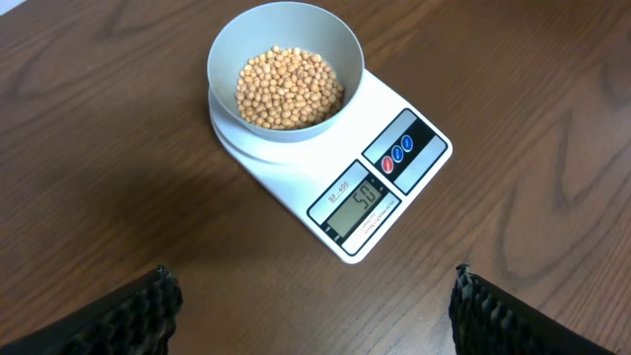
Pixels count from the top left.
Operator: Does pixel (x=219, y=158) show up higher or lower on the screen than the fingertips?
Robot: higher
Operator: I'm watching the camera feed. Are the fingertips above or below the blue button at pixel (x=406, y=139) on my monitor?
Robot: below
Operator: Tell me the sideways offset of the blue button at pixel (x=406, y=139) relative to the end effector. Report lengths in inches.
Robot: 3.3 to the right
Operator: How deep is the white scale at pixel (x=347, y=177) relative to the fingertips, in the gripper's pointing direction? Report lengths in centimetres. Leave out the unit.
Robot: 18.4
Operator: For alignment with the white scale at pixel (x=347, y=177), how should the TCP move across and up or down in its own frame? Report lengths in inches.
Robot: 1.0 to the right; 2.1 down
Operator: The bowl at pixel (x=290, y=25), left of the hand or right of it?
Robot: left
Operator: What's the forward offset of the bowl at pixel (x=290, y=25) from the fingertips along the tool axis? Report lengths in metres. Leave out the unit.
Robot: 0.239
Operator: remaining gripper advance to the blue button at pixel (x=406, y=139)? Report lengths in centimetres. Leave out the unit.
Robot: 21.4
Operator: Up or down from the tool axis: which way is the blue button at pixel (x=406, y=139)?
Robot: down
